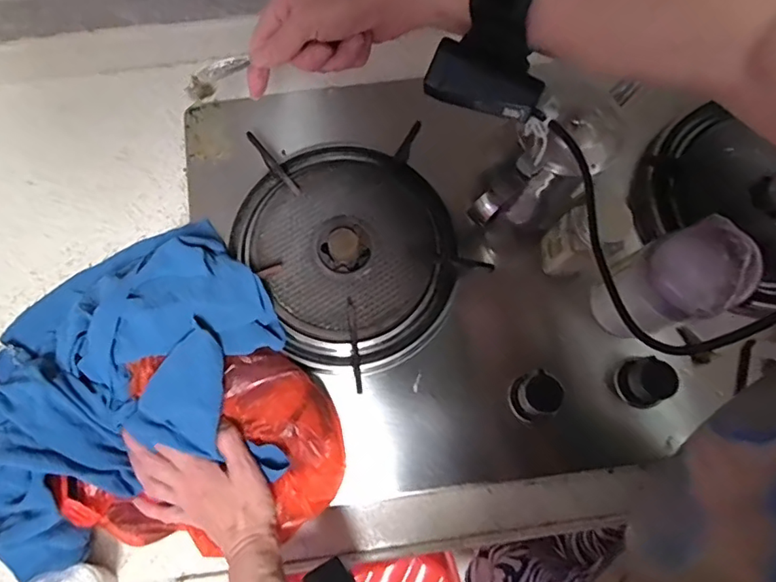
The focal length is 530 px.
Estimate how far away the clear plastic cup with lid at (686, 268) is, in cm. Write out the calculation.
Edges: (594, 318), (758, 246)
Physical size: about 14.7 cm
Apparent size = sqrt((758 - 594)^2 + (318 - 246)^2) = 179 px
Distance = focal length * physical size / apparent size = 530 * 14.7 / 179 = 43.5 cm
